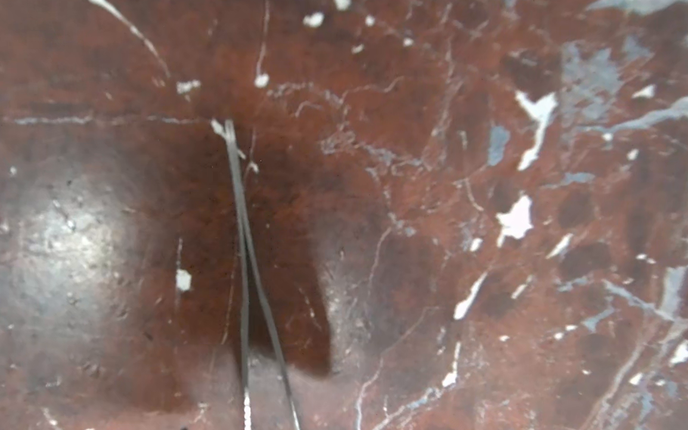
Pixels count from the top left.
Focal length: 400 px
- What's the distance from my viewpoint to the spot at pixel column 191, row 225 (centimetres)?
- about 8.5 cm
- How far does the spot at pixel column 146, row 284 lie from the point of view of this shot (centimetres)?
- about 8.6 cm
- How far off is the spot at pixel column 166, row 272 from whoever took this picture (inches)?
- about 3.4 in
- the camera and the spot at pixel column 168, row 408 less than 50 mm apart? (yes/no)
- no
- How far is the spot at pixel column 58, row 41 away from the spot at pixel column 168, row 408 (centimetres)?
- about 8.4 cm
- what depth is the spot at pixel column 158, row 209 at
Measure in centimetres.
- about 8.1 cm
